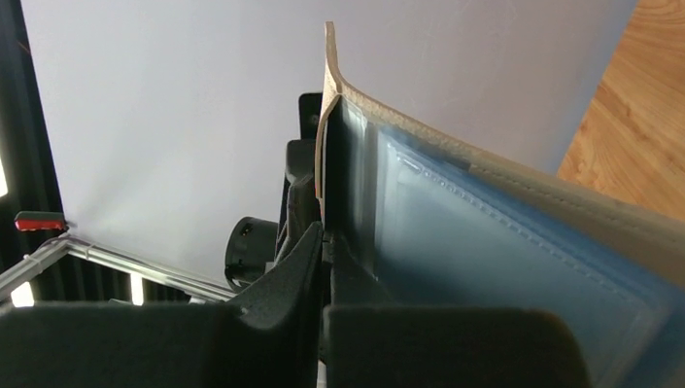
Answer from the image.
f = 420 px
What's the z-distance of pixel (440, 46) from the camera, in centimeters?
59.7 centimeters
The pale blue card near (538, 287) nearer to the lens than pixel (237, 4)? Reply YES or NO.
YES
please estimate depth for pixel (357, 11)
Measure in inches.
23.7 inches
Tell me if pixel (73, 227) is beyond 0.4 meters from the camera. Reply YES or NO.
YES
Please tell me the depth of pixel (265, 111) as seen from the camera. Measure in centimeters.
71.0 centimeters
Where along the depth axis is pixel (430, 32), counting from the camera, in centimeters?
59.2 centimeters
